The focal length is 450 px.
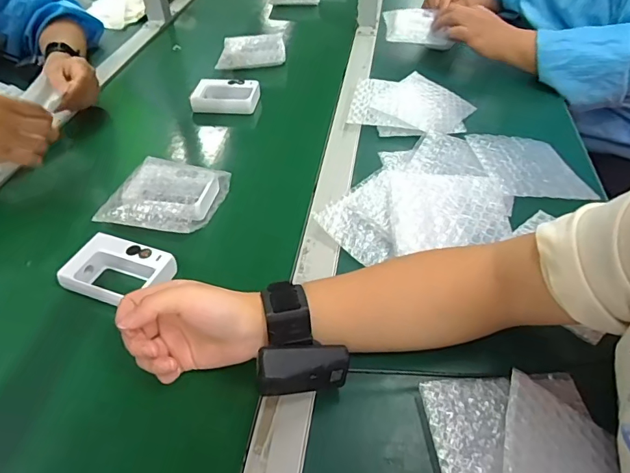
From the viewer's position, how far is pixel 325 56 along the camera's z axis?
1.029m

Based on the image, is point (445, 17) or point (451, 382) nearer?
point (451, 382)

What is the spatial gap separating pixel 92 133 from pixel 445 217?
0.548 m

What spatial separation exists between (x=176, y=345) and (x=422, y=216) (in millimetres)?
263

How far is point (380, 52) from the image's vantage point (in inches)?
33.07

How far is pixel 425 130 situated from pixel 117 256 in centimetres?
40.7

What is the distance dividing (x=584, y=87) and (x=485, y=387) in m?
0.524

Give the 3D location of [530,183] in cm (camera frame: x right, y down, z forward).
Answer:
(24.2, -5.9, 50.3)

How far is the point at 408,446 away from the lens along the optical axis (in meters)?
0.347

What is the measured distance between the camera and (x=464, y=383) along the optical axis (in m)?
0.355

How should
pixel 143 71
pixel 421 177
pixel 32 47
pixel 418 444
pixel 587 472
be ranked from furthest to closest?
pixel 143 71 > pixel 32 47 > pixel 421 177 > pixel 418 444 > pixel 587 472

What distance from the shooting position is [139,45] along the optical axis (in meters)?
0.876

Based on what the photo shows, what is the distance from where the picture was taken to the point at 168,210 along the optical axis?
48.7 centimetres

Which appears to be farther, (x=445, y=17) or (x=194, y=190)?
(x=445, y=17)

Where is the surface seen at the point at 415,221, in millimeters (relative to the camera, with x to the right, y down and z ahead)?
(101, -15, 449)

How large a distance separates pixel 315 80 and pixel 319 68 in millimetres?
30

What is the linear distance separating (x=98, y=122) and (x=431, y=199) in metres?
0.535

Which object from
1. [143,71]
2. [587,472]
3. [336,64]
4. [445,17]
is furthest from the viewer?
[336,64]

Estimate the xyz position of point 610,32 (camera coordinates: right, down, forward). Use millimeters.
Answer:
(415, -286, 629)

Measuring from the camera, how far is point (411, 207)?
458mm

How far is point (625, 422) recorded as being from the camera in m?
0.296

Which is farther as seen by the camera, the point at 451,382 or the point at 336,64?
the point at 336,64

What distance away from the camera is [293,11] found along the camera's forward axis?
3.207 ft
